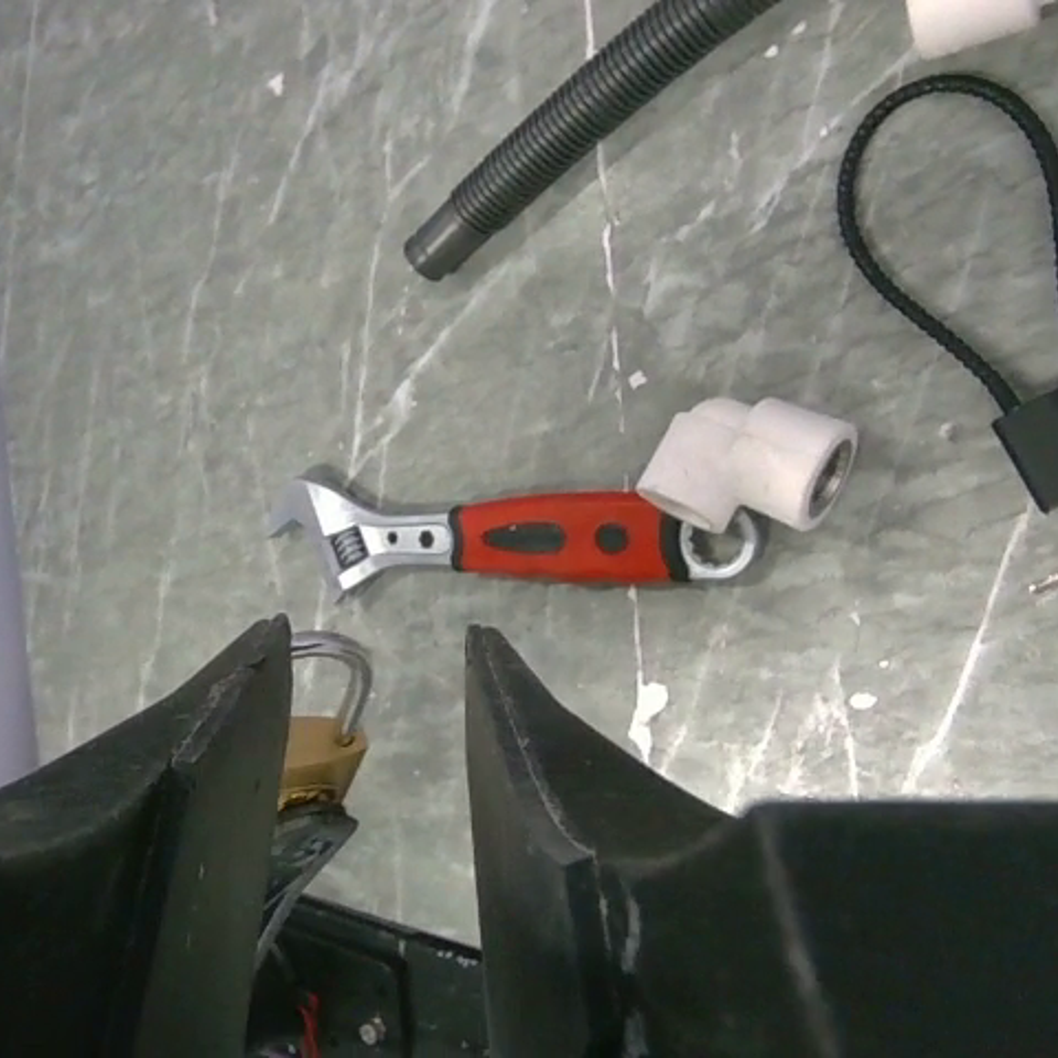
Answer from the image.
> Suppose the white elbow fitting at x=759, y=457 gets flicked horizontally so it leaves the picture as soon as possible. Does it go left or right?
right
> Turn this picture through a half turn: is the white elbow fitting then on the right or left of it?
left
